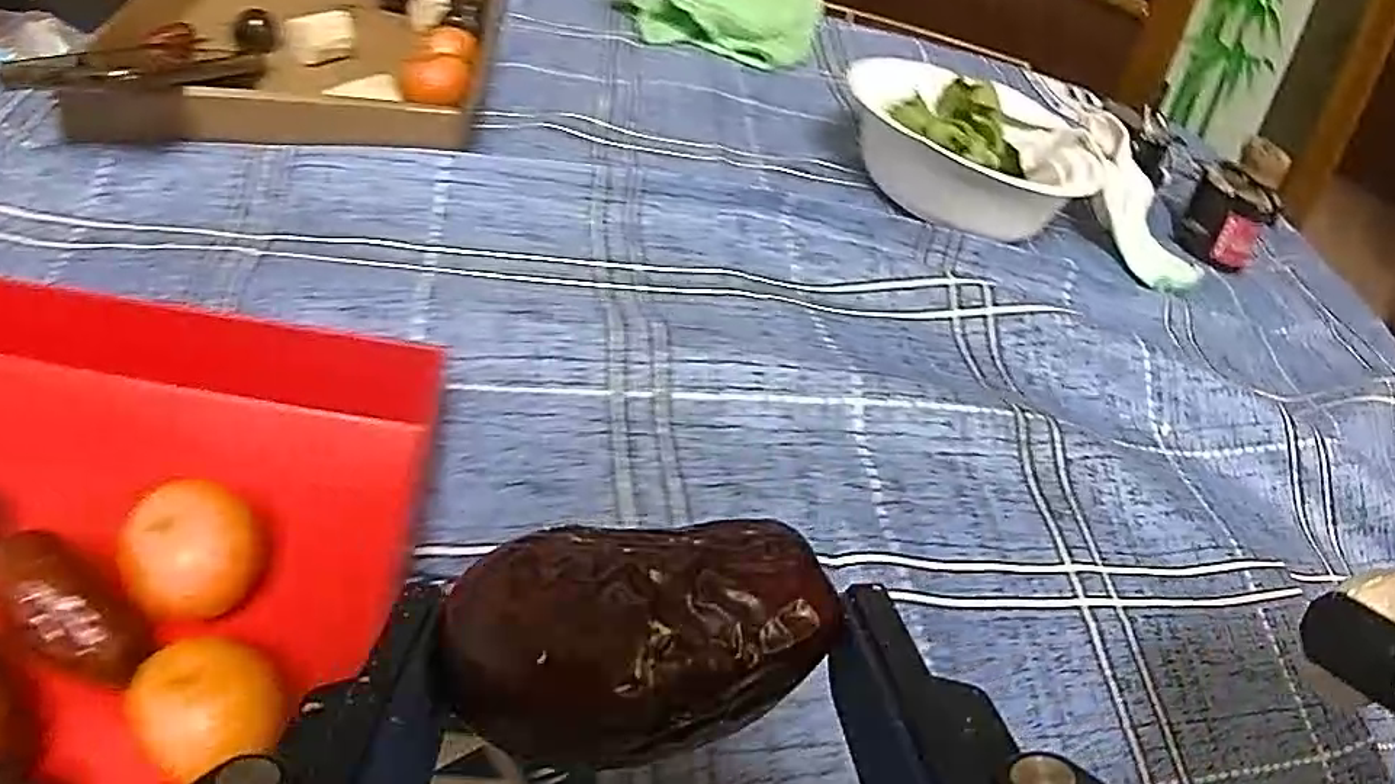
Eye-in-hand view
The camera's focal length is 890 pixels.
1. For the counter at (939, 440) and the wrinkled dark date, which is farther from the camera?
The counter.
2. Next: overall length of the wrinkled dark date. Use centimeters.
4.9 cm.
